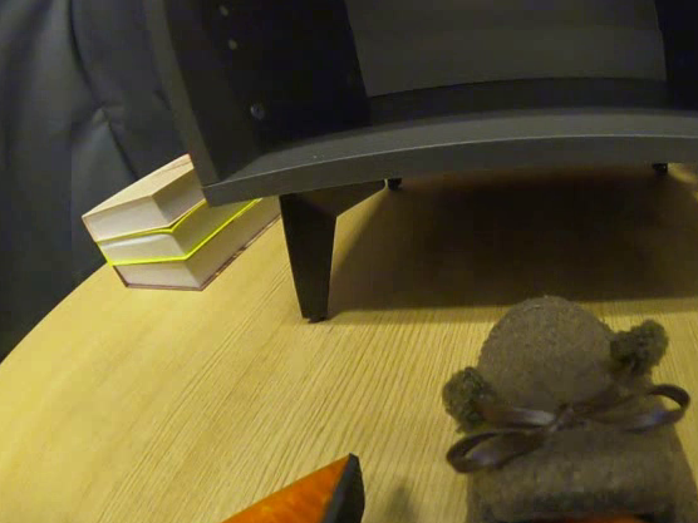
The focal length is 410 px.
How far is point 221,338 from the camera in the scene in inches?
11.69

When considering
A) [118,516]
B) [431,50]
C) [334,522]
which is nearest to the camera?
[334,522]

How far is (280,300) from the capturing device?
0.315 m

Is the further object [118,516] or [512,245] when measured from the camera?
[512,245]

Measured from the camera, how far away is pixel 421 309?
0.252 metres

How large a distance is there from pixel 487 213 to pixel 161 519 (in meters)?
0.352

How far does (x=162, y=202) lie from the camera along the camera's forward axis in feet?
1.119

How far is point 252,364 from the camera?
0.257 metres

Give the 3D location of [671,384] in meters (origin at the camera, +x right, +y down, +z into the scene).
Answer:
(0.147, 0.063, 0.139)

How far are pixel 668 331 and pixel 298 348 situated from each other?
221 millimetres

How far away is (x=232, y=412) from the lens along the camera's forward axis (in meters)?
0.224

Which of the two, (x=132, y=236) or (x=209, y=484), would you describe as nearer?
(x=209, y=484)

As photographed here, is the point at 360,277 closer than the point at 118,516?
No

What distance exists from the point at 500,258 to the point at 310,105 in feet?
0.648

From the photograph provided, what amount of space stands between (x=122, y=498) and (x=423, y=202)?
380 mm

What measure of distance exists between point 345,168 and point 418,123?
64mm

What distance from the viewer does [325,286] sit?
276mm

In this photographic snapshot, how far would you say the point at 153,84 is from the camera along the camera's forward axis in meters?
0.694

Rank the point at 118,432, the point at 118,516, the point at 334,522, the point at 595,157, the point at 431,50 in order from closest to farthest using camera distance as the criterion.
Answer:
the point at 334,522 < the point at 595,157 < the point at 118,516 < the point at 118,432 < the point at 431,50

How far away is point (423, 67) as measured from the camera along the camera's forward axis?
367mm

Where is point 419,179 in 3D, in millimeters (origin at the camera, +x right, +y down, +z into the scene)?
(78, -108, 456)

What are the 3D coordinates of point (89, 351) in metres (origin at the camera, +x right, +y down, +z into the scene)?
(-0.274, 0.095, 0.355)

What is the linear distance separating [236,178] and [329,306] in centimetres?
12.3
